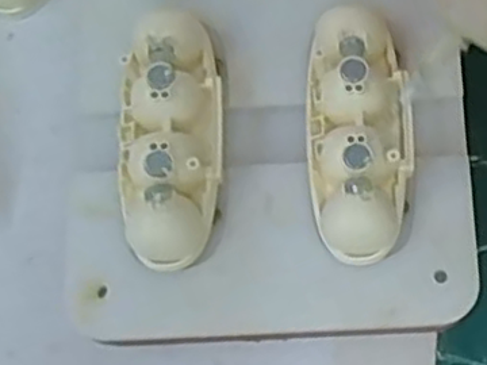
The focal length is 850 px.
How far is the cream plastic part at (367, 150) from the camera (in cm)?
20.5
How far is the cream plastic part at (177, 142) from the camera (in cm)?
20.5
